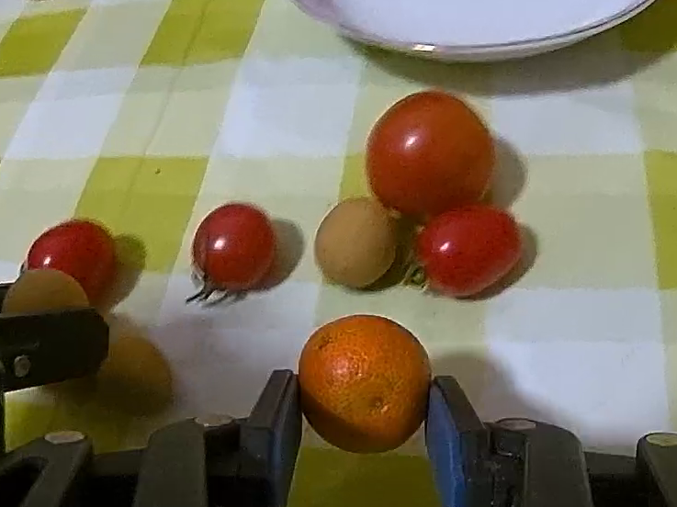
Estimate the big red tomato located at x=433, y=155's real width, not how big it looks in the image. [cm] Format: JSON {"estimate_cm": 4.2}
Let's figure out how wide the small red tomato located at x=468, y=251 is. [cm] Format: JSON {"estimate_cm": 3.3}
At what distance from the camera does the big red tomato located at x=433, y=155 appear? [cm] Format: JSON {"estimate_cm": 21.5}
